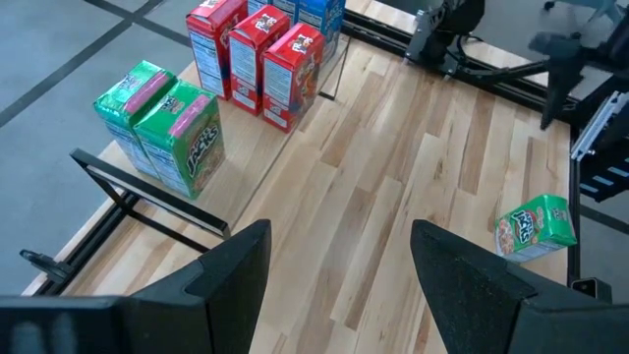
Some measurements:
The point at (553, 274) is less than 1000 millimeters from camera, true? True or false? true
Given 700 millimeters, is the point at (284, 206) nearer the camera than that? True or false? true
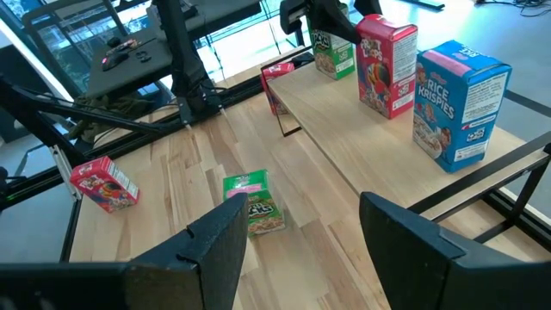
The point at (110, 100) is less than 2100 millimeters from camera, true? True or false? true
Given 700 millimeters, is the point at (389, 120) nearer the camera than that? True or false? true
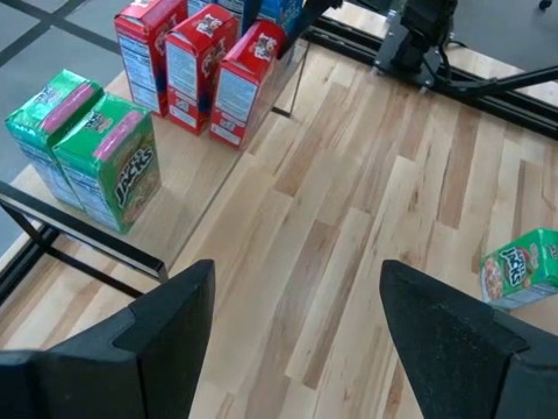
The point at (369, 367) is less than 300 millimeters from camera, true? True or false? false
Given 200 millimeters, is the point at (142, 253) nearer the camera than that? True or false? false
